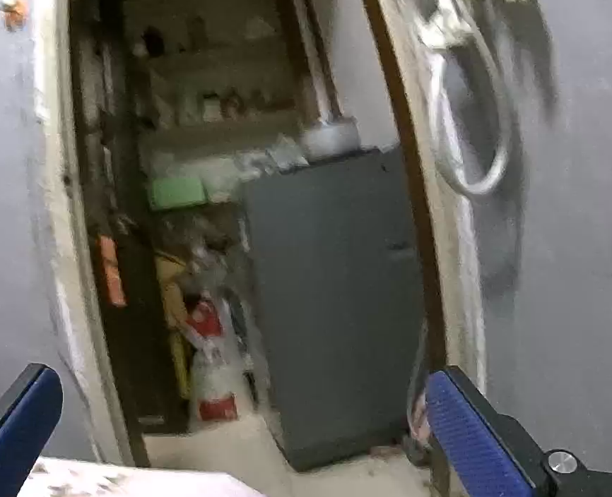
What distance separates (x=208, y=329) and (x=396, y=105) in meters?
1.085

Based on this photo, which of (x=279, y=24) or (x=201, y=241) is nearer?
(x=201, y=241)

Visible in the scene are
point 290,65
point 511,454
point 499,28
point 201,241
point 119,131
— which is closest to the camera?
point 511,454

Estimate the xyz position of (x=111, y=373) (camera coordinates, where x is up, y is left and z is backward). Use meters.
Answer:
(-0.238, 0.356, -0.729)

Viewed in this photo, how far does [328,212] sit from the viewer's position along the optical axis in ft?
3.686

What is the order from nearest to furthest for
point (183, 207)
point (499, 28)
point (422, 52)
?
point (499, 28) < point (422, 52) < point (183, 207)

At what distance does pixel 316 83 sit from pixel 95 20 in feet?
3.355

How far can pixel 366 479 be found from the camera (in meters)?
1.064

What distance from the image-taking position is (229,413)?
156.1 cm

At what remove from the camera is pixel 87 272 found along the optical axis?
708 mm

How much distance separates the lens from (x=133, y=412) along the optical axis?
808 millimetres

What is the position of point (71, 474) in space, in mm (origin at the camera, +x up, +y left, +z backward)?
(-208, 203, -313)

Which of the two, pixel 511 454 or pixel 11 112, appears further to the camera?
pixel 11 112

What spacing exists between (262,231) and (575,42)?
821 millimetres

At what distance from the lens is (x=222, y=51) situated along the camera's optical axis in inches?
76.30

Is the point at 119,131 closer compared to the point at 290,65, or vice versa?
the point at 119,131

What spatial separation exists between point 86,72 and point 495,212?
148.0cm

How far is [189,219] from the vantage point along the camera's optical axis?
1819 mm

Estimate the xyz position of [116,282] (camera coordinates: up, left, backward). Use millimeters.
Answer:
(-124, 665, -1430)

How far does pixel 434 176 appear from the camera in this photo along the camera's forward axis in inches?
31.62

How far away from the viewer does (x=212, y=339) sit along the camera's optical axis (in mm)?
1581

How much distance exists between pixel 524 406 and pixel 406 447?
464 mm

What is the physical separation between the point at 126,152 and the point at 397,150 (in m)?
0.963
